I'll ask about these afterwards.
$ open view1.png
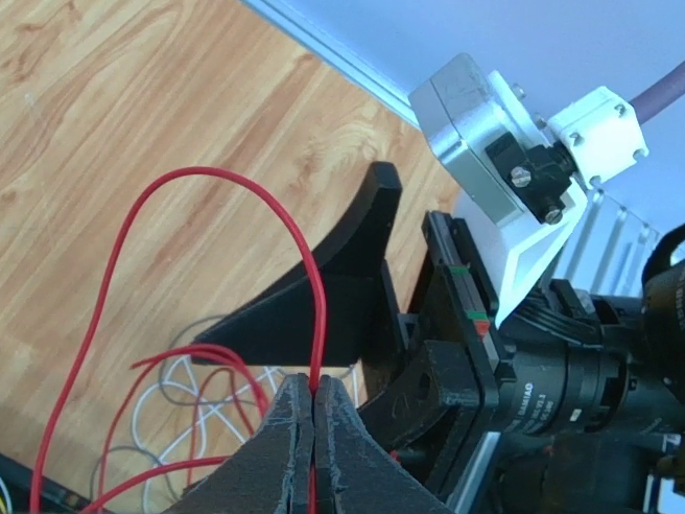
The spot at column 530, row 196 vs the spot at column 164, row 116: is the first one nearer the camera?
Yep.
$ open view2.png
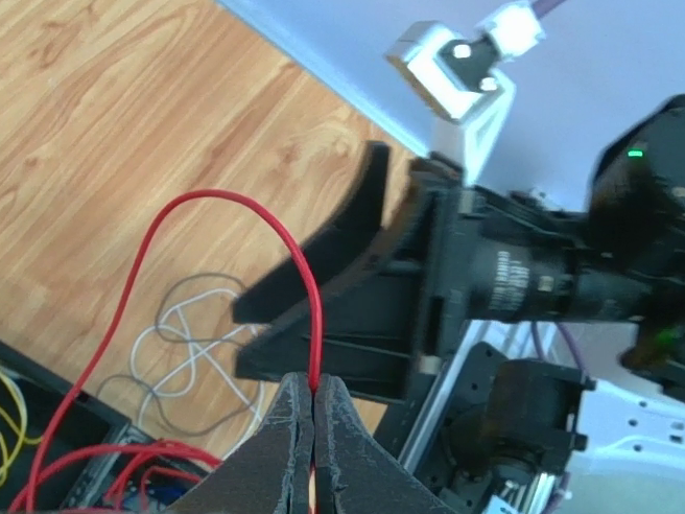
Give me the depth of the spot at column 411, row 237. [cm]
Approx. 28.3 centimetres.
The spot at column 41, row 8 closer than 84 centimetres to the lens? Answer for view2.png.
Yep.
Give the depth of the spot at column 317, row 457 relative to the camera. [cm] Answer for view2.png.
Approx. 9.5 centimetres.
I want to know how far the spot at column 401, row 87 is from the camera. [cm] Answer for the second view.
Approx. 76.0 centimetres.
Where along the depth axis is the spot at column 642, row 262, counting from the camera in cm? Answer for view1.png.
Approx. 68.0 centimetres.
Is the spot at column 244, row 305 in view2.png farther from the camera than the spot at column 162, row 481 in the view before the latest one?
Nope.
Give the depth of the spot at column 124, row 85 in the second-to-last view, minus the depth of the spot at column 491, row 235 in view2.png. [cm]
22.2 centimetres.
